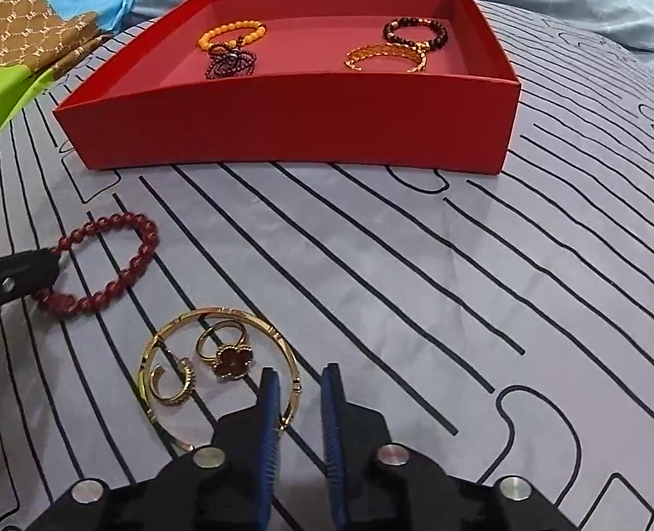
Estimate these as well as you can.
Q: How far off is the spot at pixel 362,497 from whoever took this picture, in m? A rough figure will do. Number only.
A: 0.07
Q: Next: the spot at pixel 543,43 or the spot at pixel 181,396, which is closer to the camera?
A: spot at pixel 181,396
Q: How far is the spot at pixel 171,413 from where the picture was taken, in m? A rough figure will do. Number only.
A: 0.12
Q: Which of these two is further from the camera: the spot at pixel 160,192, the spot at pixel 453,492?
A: spot at pixel 160,192
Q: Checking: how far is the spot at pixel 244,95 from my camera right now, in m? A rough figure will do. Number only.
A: 0.16
